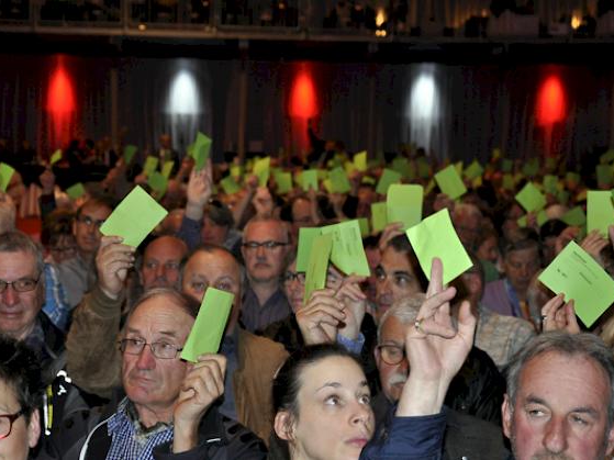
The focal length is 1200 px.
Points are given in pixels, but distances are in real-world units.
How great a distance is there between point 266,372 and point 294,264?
4.04ft

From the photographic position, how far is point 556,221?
8.70 metres

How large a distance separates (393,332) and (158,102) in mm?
23123

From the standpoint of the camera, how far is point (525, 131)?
27.2 metres

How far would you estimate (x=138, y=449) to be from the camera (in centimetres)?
364

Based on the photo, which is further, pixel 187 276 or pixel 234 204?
pixel 234 204

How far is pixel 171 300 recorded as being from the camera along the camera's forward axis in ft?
12.8

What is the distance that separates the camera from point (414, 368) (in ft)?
9.15

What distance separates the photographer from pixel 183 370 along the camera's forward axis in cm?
378

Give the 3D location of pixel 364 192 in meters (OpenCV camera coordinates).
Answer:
(0.58, -0.38, 12.20)

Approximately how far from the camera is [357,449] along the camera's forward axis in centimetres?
330

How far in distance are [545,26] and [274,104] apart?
6728 mm

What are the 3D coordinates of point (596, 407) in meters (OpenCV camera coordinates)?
(0.71, 0.44, 2.95)

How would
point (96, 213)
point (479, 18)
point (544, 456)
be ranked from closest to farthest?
point (544, 456) < point (96, 213) < point (479, 18)

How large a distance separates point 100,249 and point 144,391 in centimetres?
94

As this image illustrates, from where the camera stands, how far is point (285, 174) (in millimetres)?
12326

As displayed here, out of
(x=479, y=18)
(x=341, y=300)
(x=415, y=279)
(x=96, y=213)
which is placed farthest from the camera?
(x=479, y=18)

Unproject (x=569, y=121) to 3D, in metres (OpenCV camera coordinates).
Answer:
(5.79, -2.40, 26.57)

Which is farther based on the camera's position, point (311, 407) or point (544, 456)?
point (311, 407)

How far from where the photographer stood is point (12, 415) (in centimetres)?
291

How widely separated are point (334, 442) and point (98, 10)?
2049cm

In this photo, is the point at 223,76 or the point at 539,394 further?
the point at 223,76

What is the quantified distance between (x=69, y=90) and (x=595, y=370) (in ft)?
80.9
